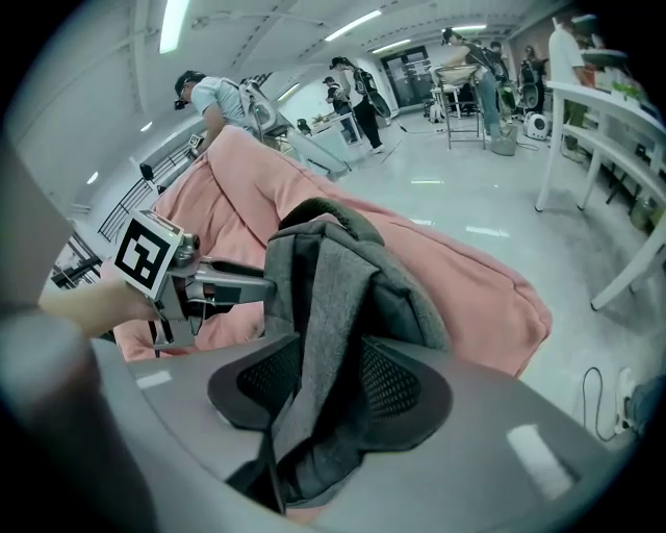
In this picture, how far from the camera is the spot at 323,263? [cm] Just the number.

11.8

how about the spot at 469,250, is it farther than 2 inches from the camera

yep

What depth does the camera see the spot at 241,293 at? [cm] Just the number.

16.1

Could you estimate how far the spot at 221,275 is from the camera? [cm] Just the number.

15.6

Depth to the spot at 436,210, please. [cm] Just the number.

98.2

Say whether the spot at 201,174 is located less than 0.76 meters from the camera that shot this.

yep

